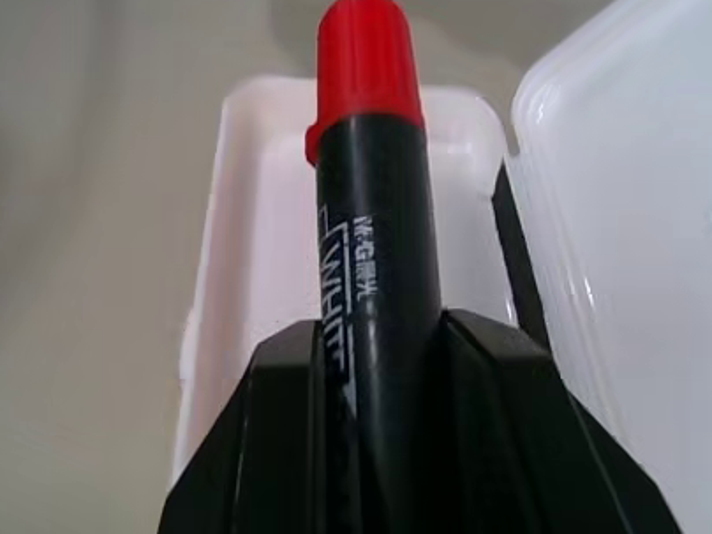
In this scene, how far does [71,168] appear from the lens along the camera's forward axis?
22.6 cm

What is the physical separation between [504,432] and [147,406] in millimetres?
126

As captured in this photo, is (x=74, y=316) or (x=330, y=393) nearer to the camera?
(x=330, y=393)

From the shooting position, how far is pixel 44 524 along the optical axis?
151 mm

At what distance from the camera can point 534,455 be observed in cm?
6.4

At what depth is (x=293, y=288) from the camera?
0.195 metres

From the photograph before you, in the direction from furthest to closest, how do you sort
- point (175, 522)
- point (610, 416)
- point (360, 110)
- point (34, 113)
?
point (34, 113), point (610, 416), point (360, 110), point (175, 522)

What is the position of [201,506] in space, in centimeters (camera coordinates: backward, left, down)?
(-6.3, 1.4, 2.2)

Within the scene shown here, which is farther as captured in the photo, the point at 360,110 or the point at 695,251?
the point at 695,251

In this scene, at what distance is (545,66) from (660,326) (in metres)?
0.100

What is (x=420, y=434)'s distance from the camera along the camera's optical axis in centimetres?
8.2

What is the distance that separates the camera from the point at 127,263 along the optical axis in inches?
7.93

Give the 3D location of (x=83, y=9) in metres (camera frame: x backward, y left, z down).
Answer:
(-0.289, 0.114, -0.108)

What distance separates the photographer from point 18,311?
18.8 centimetres

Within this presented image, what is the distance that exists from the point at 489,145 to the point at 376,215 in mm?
145

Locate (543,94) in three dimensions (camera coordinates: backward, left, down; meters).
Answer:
(-0.223, -0.059, -0.054)

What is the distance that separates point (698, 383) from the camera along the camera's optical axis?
151 millimetres

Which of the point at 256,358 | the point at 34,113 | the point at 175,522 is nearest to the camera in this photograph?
the point at 175,522

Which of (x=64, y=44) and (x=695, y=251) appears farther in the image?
(x=64, y=44)

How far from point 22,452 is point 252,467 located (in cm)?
12.3

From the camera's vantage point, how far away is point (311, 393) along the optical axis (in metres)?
0.075

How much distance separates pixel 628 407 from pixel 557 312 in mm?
33

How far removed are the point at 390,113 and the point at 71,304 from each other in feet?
0.402
